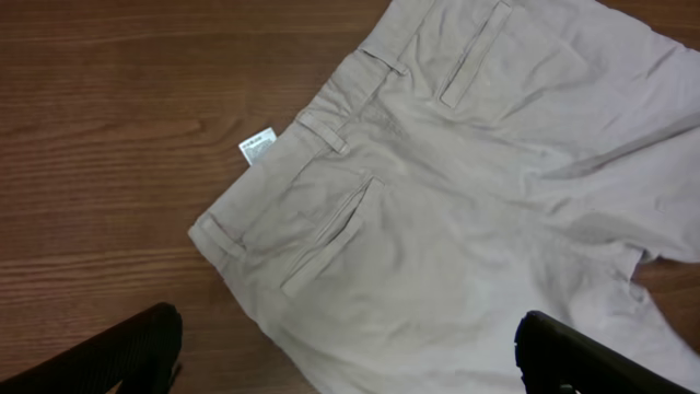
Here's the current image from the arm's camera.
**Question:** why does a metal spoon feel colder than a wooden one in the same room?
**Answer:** metal conducts heat away from your hand faster than wood does.

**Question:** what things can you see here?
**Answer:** light grey shorts or pants, a wooden surface, black gripper fingers

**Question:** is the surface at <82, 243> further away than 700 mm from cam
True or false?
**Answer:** False.

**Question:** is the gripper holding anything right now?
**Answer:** no, nothing between its fingers

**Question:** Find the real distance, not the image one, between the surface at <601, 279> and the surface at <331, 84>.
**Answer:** 354 mm.

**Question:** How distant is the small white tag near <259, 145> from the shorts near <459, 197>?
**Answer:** 213 mm.

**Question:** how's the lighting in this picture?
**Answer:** fairly dim but clear enough

